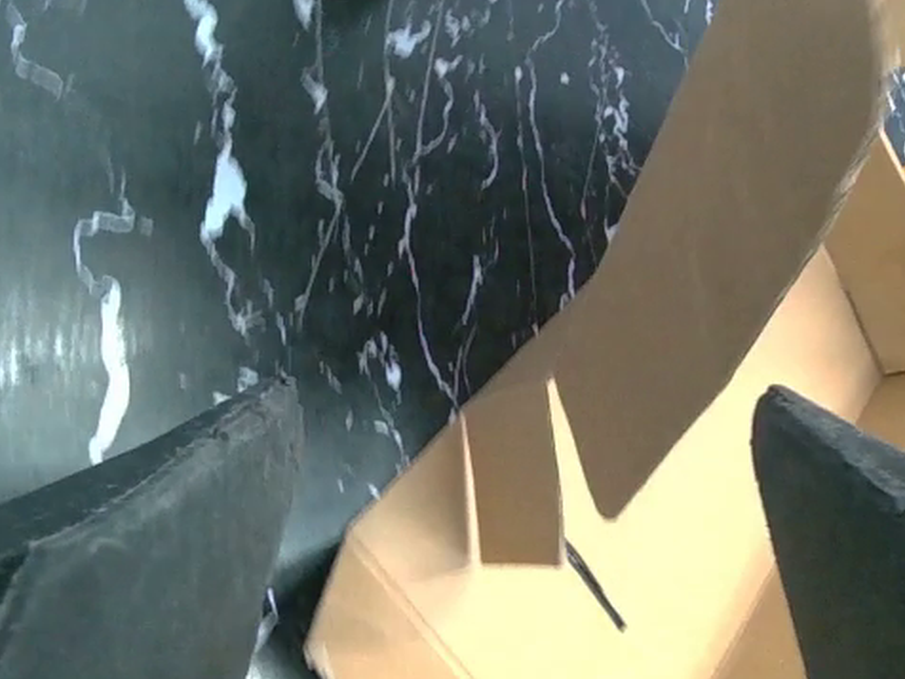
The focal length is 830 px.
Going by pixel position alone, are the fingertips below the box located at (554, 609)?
No.
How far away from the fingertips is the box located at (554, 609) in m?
0.202 metres in a straight line.
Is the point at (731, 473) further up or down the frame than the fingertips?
The point at (731, 473) is further down in the frame.
